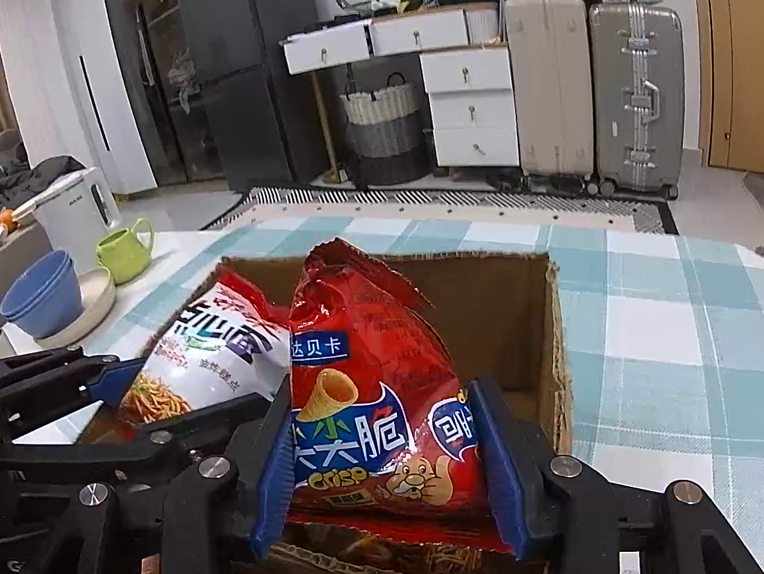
Operator: What's the distance from my viewpoint to the green mug @ (124, 249)? In m, please.
Robot: Approximately 0.759 m
Operator: gripper aperture needed for the red crisp bag @ (370, 377)? In m, please.
Robot: Approximately 0.044 m
Operator: how far is the green mug @ (124, 249) from the red crisp bag @ (370, 377) in real life
In m, please.
Robot: Approximately 0.854 m
Operator: Find the depth of the red crisp bag @ (370, 377). In m, please.
Robot: Approximately 0.107 m
